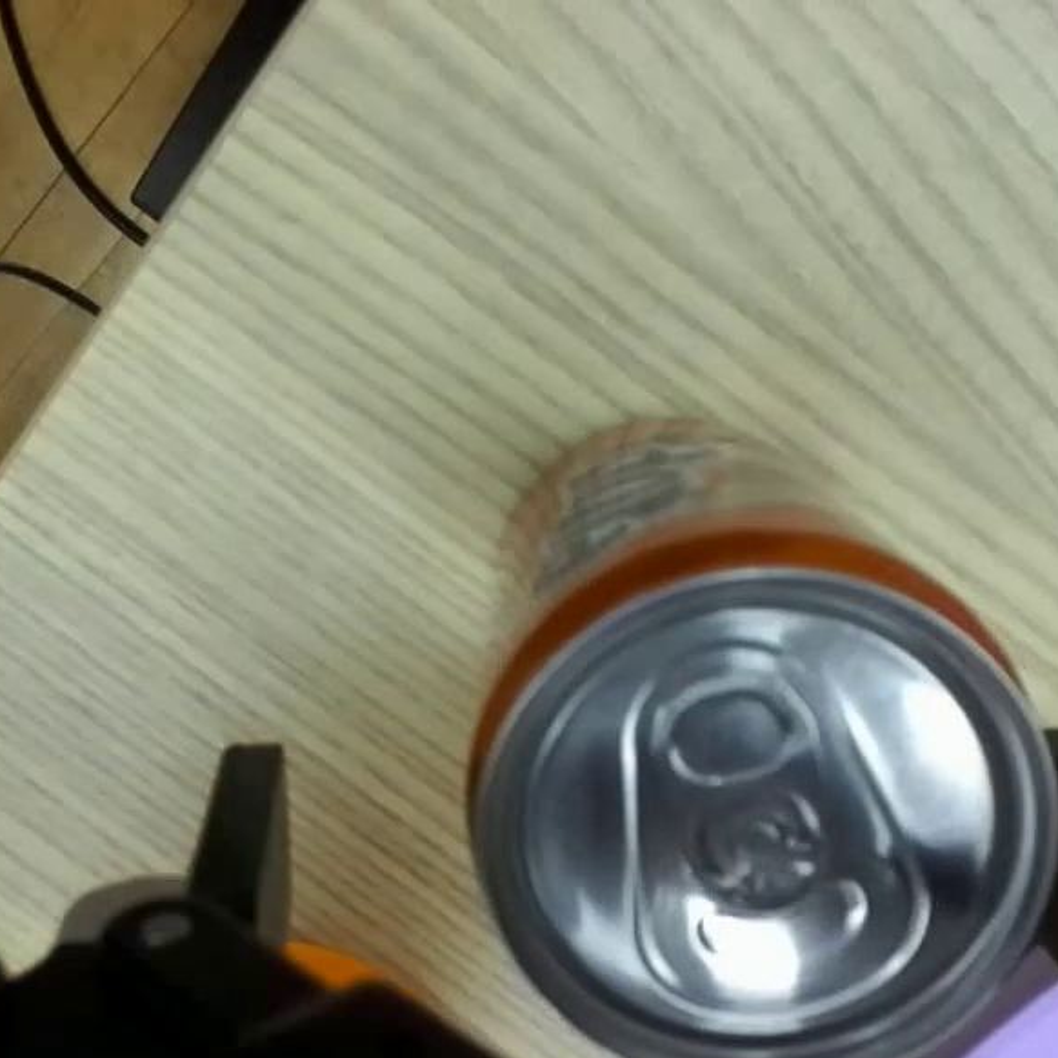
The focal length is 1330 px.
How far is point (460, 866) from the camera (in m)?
0.248
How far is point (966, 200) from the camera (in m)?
0.207
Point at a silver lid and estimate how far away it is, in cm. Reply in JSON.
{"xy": [768, 820], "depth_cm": 12.6}
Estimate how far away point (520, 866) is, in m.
0.130
